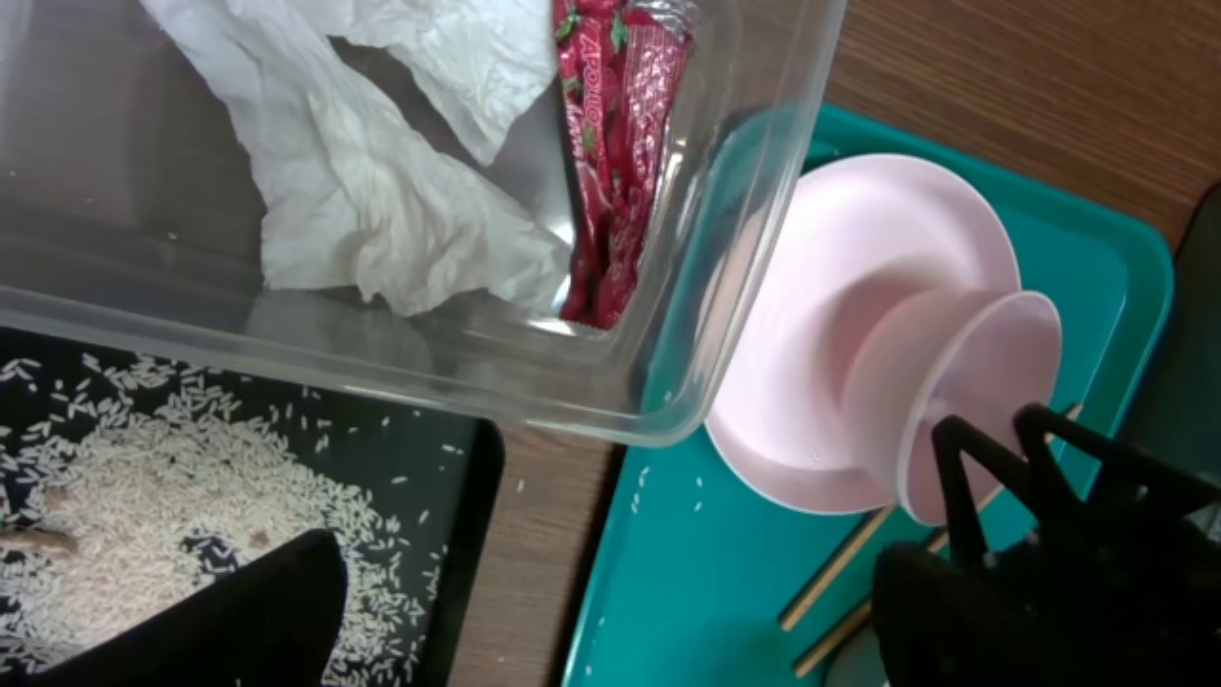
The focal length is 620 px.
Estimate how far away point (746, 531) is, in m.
0.35
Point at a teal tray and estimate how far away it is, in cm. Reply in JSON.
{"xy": [701, 571], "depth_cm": 34.5}
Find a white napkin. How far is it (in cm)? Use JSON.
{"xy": [388, 220], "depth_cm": 24.0}
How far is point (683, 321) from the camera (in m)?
0.29
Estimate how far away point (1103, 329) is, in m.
0.37
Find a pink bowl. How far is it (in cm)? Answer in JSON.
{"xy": [909, 374], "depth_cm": 28.0}
